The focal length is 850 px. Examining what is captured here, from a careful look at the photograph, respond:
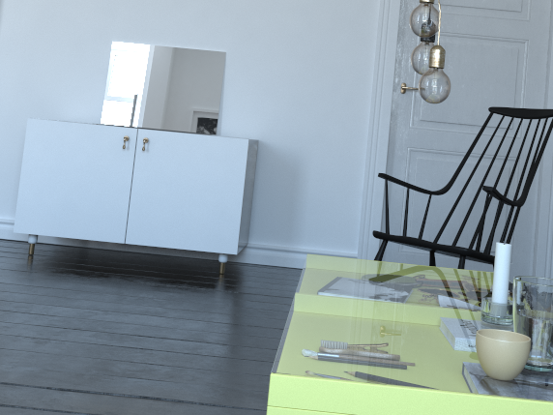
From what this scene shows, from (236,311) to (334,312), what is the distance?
3401 mm

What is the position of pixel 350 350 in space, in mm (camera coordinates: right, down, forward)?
(658, 1238, 7777)

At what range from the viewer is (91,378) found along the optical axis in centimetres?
263

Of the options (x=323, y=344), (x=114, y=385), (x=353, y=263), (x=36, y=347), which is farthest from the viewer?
(x=323, y=344)

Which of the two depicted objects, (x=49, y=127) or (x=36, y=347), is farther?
(x=49, y=127)

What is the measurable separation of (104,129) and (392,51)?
5.68ft

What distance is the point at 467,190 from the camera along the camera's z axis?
16.8ft

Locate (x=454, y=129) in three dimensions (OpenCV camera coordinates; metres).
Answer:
(1.08, -0.47, 5.10)

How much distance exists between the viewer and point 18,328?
316 centimetres

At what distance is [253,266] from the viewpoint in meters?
5.08

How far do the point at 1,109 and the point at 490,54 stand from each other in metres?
2.99

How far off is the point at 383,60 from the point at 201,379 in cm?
282

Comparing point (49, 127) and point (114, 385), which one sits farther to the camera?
point (49, 127)

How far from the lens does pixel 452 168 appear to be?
5.11 m

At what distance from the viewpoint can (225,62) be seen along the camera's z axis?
511 cm

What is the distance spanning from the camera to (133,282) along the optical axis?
424cm

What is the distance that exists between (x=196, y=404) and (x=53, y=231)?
245cm

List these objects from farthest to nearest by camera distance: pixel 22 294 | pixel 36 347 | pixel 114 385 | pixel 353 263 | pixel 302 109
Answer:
pixel 353 263 > pixel 302 109 > pixel 22 294 > pixel 36 347 > pixel 114 385

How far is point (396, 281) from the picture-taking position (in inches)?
264

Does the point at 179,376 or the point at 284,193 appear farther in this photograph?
the point at 284,193

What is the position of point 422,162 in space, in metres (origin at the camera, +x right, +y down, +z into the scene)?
(0.88, -0.27, 5.12)

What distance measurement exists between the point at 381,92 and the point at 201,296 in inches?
69.0

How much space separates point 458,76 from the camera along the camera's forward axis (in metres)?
5.07
